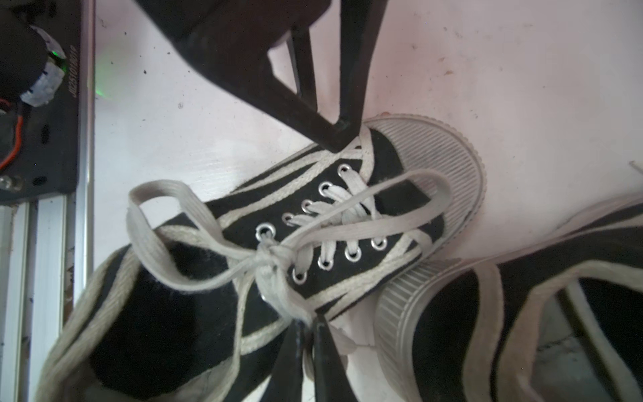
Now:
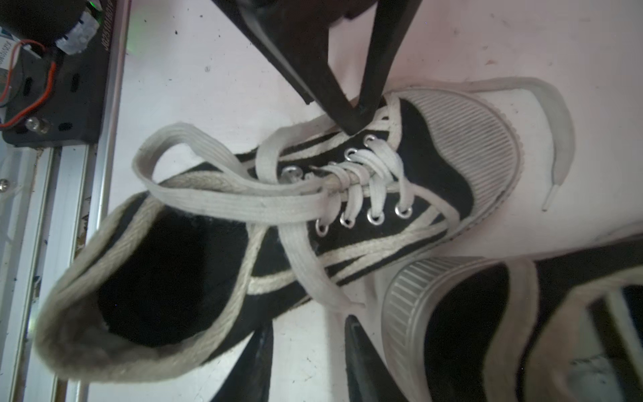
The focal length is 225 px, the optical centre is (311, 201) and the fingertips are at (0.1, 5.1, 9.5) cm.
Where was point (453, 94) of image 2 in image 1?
[419, 121]
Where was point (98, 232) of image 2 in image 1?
[84, 294]
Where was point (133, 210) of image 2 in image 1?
[115, 268]
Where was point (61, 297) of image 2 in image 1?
[59, 369]
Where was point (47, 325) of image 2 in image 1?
[49, 399]
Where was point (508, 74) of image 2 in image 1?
[465, 83]
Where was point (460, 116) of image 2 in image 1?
[426, 143]
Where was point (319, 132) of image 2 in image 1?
[294, 166]
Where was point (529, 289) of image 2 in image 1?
[495, 295]
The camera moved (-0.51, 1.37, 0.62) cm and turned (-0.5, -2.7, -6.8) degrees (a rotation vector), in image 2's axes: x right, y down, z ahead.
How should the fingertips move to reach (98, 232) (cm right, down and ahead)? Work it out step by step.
In image 1: (84, 294)
Lens distortion: small, but non-square pixels can throw off triangulation
Depth by eye ~ 9.3 cm
Right of the camera = (x - centre x) * depth / focal length = (98 - 311) * 9.3 / 225 = -8.8 cm
Down from the camera = (y - centre y) * depth / focal length = (232 - 201) * 9.3 / 225 = 1.3 cm
Offset = (right, down, depth) - fingertips = (-8.8, 1.3, 9.3) - (0.1, 5.1, 9.5) = (-8.9, -3.8, -0.2) cm
Would closing now pinch that exact spot? no
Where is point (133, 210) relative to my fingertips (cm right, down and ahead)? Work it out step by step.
In image 1: (115, 268)
Lens distortion: small, but non-square pixels can throw off triangulation
Depth by eye ~ 9.7 cm
Right of the camera = (x - centre x) * depth / focal length = (133 - 311) * 9.7 / 225 = -7.7 cm
Down from the camera = (y - centre y) * depth / focal length = (210 - 201) * 9.7 / 225 = 0.4 cm
Offset = (right, down, depth) - fingertips = (-7.7, 0.4, 9.7) - (0.1, 5.1, 9.5) = (-7.8, -4.7, 0.2) cm
Would closing now pinch that exact spot? no
